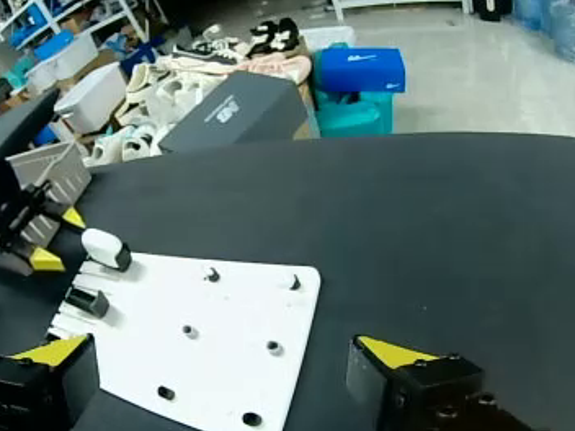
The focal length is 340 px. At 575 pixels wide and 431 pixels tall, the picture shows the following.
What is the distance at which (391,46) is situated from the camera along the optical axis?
6.970ft

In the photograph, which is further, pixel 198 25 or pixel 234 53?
pixel 198 25

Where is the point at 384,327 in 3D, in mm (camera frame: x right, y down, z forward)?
(80, 88, 259)

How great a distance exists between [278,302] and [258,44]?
1.176m

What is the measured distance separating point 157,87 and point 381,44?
180.0 cm

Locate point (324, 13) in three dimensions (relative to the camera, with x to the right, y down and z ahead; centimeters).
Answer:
(42.5, -190.7, 288.3)

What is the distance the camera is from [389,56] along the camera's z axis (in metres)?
1.203

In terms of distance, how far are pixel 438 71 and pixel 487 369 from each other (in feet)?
6.634

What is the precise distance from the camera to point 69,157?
0.481 m

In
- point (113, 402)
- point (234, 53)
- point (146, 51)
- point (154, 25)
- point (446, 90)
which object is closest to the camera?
point (113, 402)

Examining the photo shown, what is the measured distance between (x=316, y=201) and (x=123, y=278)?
0.230 meters

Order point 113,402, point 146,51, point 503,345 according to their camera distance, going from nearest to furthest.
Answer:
point 503,345 < point 113,402 < point 146,51

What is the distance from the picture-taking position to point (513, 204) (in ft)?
0.961

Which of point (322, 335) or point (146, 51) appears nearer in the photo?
point (322, 335)

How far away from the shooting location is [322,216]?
349 millimetres

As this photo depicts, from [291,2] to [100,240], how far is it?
387.0 cm

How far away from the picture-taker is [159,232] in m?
0.397

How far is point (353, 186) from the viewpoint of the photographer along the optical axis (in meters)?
0.363

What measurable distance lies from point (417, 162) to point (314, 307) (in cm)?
19.8

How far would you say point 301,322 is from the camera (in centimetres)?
27.2

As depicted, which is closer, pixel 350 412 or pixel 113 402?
pixel 350 412

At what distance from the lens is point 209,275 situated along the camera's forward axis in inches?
12.34

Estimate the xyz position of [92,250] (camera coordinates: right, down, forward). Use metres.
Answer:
(-0.215, 0.040, 0.337)
